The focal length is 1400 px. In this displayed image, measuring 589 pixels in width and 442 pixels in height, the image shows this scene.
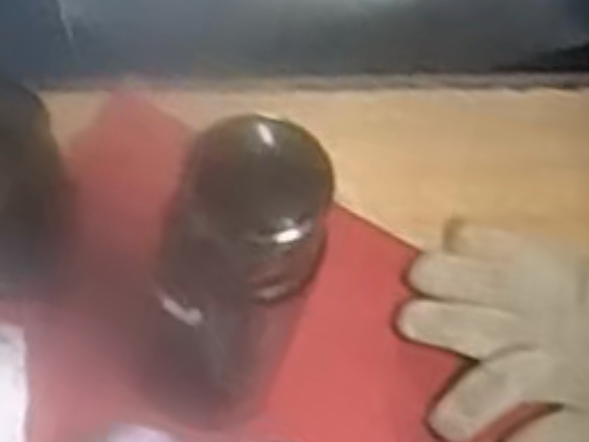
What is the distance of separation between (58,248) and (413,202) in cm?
21.1

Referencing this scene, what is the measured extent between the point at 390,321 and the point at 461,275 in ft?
0.169

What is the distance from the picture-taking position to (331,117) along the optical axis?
33.75 inches

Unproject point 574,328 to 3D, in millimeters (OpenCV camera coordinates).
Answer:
(156, 60, 811)

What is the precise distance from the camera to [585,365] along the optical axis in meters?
0.793

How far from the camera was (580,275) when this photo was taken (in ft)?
2.718

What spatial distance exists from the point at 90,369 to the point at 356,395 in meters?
0.145

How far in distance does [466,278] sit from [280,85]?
167 mm

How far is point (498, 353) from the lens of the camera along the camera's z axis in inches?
31.35

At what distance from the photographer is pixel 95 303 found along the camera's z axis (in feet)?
2.547

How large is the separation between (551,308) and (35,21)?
498 mm

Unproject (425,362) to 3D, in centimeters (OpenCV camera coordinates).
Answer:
(7.1, 7.8, 79.2)

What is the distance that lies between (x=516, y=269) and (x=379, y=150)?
4.19 inches

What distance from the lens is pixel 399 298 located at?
0.807m

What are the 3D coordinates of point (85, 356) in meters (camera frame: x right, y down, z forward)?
(-0.114, 0.074, 0.762)

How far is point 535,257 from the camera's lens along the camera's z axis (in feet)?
2.724

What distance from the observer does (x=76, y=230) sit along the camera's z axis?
2.601ft

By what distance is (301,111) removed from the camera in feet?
2.819
